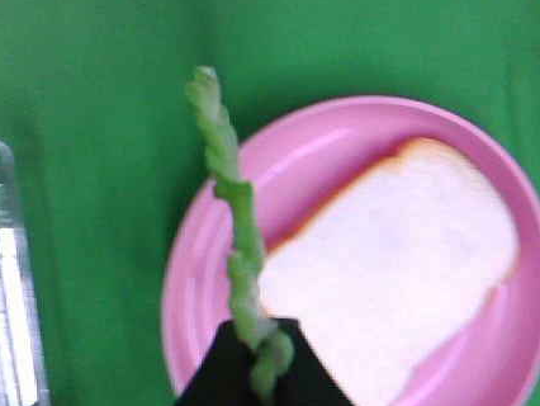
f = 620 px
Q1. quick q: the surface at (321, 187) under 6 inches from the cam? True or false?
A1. False

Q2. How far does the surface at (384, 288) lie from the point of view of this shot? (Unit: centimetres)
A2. 31.8

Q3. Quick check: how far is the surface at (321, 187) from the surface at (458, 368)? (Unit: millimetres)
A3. 128

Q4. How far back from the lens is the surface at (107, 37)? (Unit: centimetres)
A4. 30.6

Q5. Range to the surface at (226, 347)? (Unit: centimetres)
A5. 10.4

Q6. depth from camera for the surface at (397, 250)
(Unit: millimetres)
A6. 319

